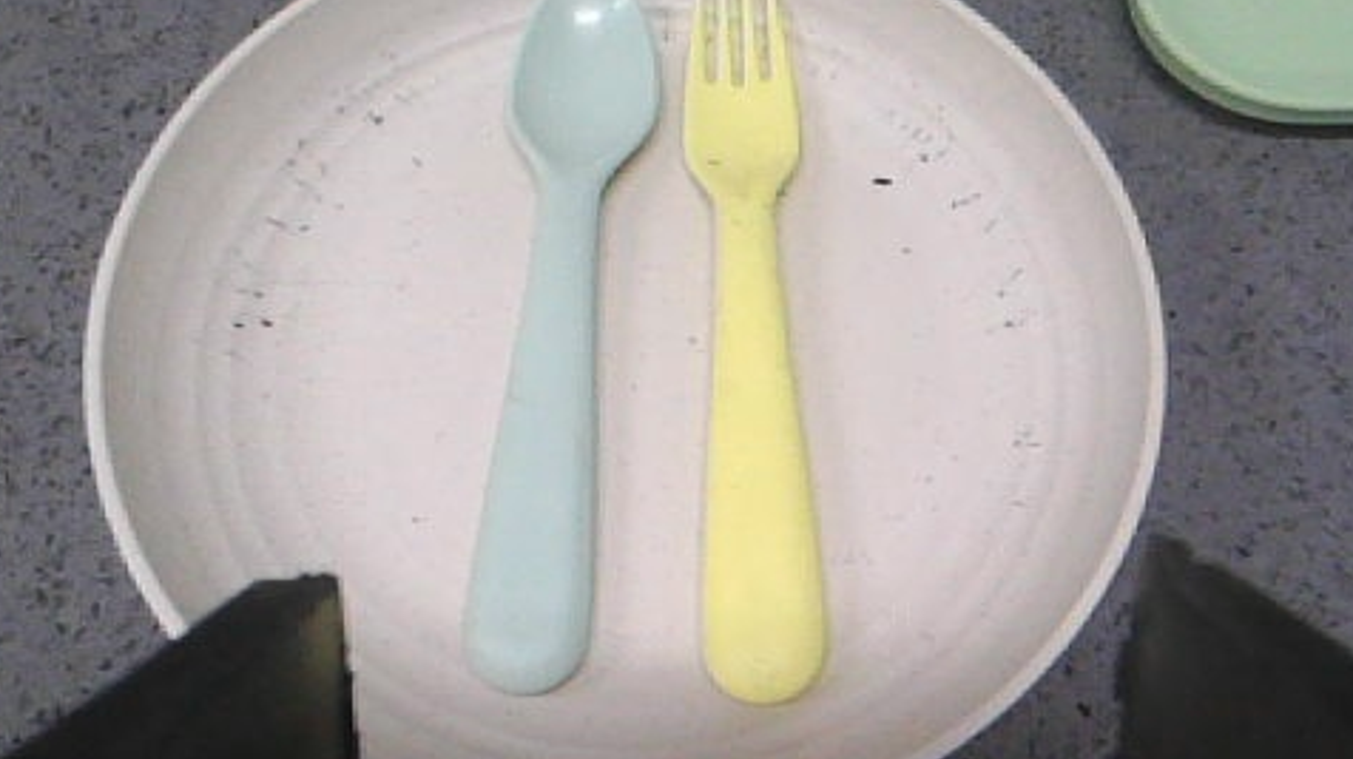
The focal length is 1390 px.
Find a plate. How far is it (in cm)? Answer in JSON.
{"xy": [277, 314], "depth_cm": 28.0}
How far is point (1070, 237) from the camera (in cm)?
28.5
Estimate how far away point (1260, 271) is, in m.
0.303
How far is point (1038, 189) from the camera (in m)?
0.292
